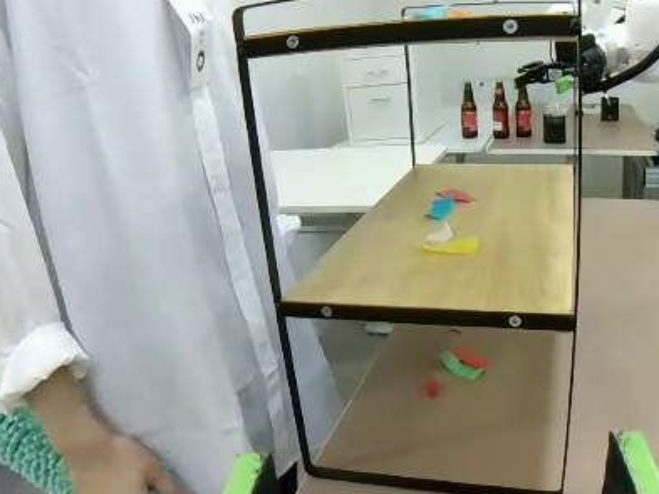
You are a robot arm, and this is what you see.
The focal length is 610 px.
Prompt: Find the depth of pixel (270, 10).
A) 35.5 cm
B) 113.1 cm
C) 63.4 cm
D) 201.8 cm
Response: A

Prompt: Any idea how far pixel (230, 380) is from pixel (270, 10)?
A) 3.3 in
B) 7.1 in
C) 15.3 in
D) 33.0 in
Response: C

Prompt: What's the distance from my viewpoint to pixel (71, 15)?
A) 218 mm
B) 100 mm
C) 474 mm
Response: C

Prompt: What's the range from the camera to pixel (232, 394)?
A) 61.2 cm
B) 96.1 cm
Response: A

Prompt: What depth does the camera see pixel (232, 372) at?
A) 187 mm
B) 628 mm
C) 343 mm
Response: B

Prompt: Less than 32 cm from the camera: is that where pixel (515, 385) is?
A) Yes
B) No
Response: B

